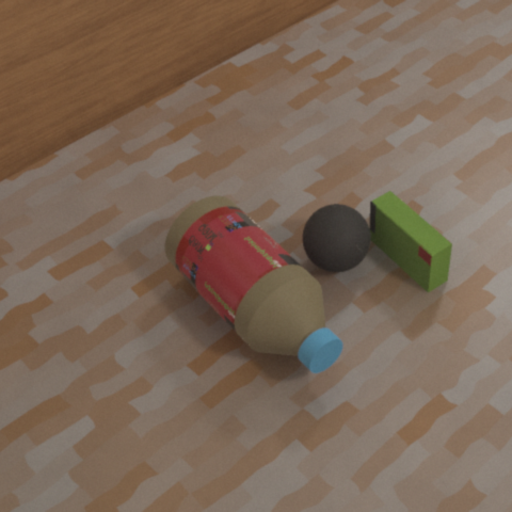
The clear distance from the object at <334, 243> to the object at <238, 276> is 0.02 m.
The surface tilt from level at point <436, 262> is 90 deg.
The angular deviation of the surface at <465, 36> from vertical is 90 deg.
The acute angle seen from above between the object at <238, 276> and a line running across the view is 54 deg.
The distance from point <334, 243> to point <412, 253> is 0.06 m.
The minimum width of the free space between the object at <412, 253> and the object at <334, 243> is 0.01 m.
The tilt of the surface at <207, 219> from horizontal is 7 deg.
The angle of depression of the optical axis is 48 deg.
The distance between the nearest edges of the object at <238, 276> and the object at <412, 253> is 0.08 m.
